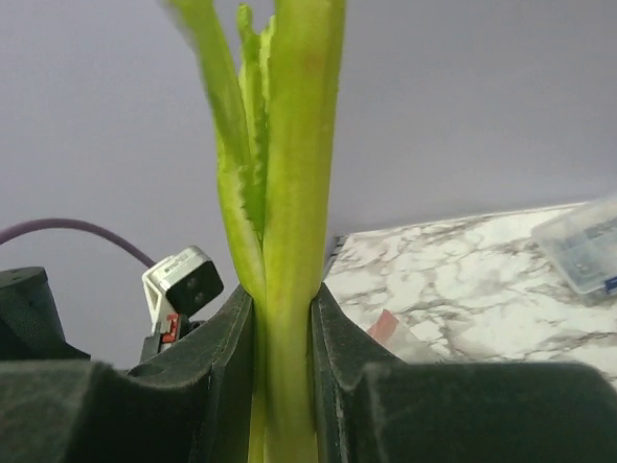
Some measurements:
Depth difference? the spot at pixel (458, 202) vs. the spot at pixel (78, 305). 182 mm more distance.
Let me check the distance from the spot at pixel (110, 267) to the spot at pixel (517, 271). I get 614 mm.
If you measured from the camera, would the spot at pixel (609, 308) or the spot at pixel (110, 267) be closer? The spot at pixel (609, 308) is closer to the camera.
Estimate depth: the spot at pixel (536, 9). Close to 494 mm.
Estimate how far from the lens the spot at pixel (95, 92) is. It's 624 mm away.
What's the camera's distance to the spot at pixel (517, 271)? Maybe 616 mm.
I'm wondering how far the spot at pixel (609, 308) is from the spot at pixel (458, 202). Roughly 311 mm in a straight line.
